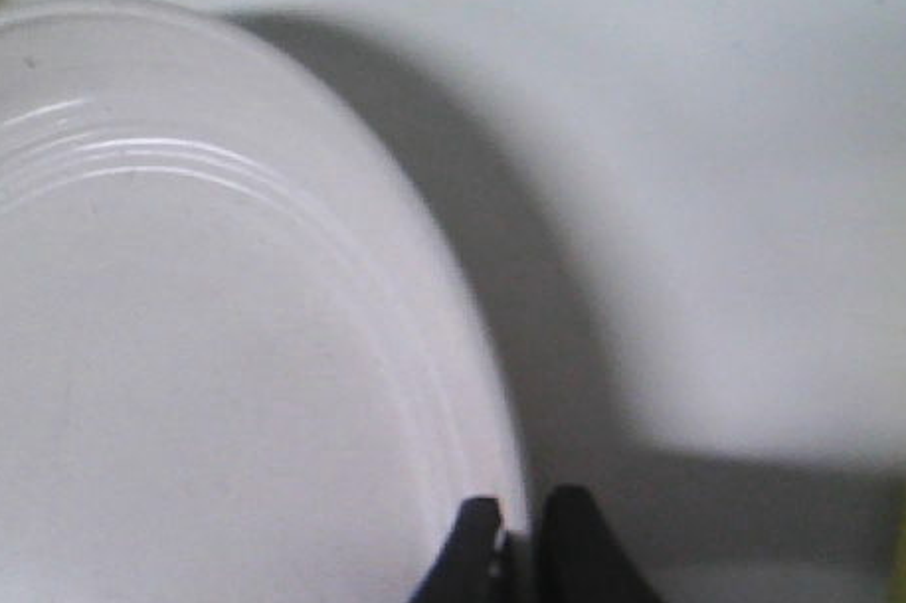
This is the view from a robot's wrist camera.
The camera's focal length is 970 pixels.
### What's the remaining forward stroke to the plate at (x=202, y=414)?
About 1.7 inches.

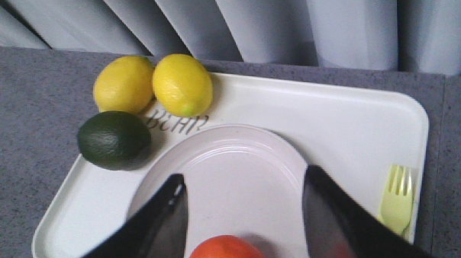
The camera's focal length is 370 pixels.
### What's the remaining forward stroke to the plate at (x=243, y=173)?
About 9.3 inches.

